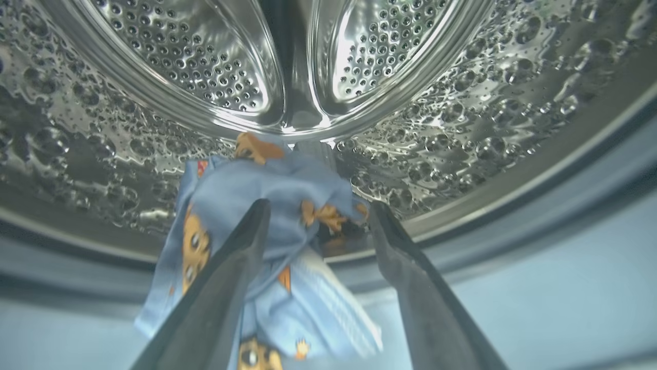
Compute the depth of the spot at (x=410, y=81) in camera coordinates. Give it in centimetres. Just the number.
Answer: 29.6
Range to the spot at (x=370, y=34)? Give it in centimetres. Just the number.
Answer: 27.0
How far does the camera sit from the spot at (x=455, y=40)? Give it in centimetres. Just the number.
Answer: 25.7
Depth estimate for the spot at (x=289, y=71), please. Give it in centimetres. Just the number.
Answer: 28.6
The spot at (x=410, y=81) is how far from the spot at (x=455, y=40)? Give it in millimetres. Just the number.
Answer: 60
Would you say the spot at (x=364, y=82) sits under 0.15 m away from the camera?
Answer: no
